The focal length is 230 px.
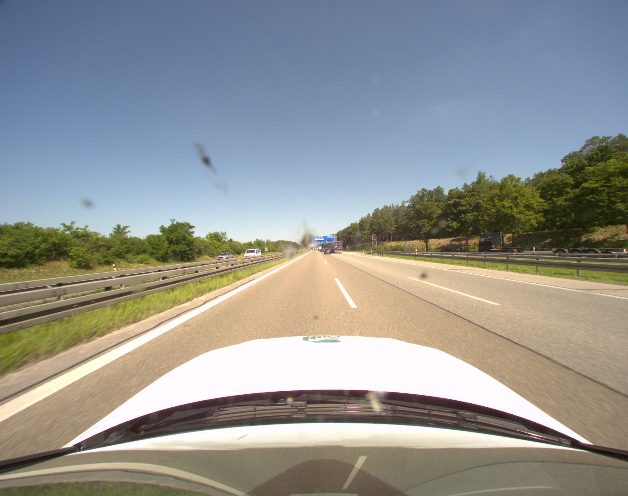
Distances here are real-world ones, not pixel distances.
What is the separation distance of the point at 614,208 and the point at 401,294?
38.4 m

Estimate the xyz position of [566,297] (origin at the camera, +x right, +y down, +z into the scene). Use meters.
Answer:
(7.01, 1.41, 6.63)

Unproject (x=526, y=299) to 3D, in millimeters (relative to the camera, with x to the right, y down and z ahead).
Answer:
(5787, 1453, 6538)

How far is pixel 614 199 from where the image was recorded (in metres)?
27.3

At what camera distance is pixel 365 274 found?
13.6 m

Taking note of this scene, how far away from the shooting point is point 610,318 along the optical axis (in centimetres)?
472

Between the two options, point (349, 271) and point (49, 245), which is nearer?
point (349, 271)

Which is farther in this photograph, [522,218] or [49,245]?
[522,218]

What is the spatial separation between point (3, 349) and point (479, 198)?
2341 inches

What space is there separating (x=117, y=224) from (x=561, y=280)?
57547mm

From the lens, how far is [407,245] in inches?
3010

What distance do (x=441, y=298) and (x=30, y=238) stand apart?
42.3 metres

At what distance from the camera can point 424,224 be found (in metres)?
59.0

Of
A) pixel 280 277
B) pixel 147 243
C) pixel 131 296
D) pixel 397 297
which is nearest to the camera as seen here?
pixel 131 296

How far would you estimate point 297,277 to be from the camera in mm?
12482

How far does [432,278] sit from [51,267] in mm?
41027

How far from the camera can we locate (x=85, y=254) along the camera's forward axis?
31099mm

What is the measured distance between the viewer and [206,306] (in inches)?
253

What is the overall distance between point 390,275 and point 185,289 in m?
9.70

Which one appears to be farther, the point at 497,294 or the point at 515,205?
the point at 515,205

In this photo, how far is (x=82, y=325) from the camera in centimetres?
418

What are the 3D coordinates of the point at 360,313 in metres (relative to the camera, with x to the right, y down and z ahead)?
(0.99, 1.53, 5.49)

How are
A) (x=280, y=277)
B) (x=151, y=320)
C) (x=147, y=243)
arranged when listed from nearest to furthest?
1. (x=151, y=320)
2. (x=280, y=277)
3. (x=147, y=243)
